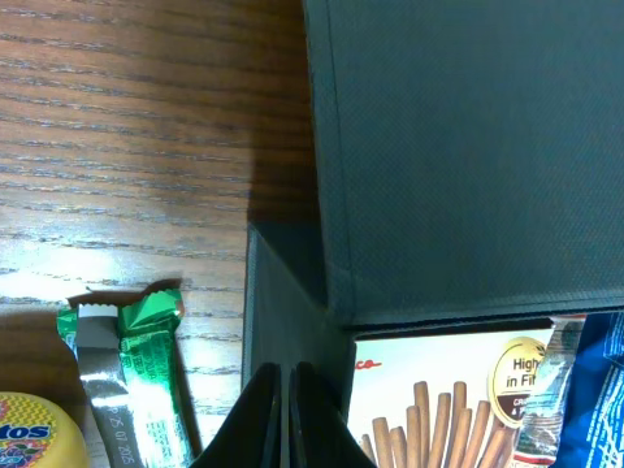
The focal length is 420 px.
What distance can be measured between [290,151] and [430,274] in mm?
80

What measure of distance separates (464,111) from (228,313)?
0.352 feet

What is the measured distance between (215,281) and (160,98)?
6.5 centimetres

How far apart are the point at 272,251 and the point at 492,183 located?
5.9 centimetres

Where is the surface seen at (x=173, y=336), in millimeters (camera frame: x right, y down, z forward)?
(-47, 34, 139)

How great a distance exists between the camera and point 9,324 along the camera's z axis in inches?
5.20

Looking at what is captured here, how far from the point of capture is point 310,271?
10.4cm

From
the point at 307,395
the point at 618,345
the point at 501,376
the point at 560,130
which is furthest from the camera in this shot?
the point at 618,345

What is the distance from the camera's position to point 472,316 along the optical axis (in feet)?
0.277

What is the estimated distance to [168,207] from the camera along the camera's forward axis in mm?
138

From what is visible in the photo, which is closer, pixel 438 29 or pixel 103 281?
pixel 438 29

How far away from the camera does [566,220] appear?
0.315 ft

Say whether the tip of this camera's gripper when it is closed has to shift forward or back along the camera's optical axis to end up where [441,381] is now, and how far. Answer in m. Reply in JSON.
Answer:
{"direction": "forward", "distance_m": 0.018}

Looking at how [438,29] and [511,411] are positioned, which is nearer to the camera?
[438,29]

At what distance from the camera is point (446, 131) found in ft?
0.287

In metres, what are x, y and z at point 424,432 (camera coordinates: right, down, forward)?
(0.030, 0.053, 0.114)

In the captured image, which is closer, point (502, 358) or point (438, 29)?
point (438, 29)

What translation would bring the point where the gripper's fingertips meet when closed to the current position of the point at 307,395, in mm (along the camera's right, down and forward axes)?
(7, -5, -20)

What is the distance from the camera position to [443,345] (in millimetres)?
112

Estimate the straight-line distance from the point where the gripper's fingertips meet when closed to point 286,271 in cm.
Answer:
2.7

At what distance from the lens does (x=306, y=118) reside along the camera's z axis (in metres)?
0.145

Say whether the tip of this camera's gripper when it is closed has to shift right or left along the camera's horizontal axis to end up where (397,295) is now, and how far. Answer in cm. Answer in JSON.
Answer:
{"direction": "right", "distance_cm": 2.3}

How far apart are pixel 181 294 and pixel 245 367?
0.039 meters

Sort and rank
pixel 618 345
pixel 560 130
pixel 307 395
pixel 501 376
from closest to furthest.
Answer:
1. pixel 307 395
2. pixel 560 130
3. pixel 501 376
4. pixel 618 345

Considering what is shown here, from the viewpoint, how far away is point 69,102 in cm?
12.1

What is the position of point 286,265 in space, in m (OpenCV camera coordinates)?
(-0.007, 0.008, 0.107)

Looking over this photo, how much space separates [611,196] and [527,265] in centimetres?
3.1
